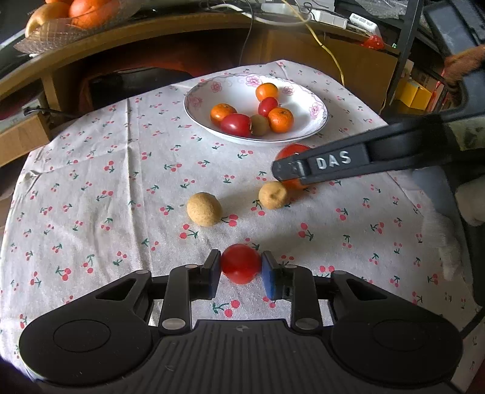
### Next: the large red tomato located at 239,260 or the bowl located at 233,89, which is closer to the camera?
the large red tomato

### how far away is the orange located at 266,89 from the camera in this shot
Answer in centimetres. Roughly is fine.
29 centimetres

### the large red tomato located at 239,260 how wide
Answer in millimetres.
26 millimetres

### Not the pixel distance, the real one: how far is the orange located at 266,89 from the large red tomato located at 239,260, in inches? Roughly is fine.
10 inches

